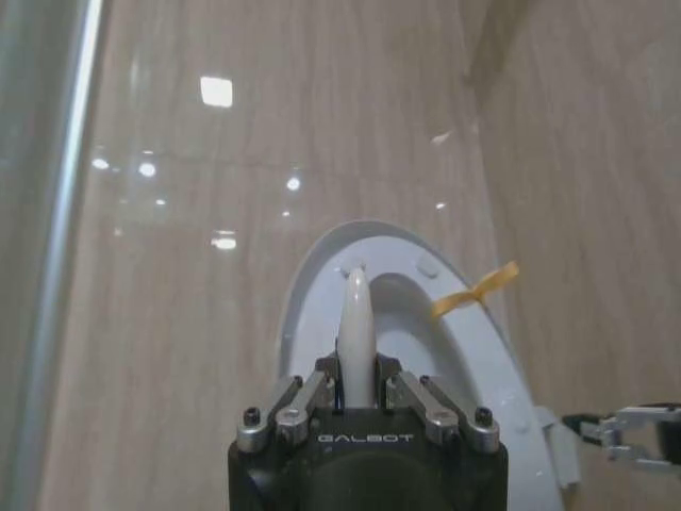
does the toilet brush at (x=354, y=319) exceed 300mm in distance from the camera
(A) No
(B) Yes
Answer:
(A) No
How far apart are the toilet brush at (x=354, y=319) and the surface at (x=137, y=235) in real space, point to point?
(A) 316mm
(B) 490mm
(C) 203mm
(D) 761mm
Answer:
(D) 761mm
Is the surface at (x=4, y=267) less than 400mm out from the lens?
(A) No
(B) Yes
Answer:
(A) No
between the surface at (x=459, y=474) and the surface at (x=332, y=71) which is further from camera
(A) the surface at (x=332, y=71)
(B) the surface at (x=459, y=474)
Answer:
(A) the surface at (x=332, y=71)
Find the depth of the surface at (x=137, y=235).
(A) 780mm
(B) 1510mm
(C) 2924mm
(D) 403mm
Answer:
(A) 780mm
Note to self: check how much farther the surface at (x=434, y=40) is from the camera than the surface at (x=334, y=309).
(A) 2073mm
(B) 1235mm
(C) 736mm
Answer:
(C) 736mm
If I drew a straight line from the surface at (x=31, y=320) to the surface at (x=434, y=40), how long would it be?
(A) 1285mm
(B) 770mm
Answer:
(A) 1285mm
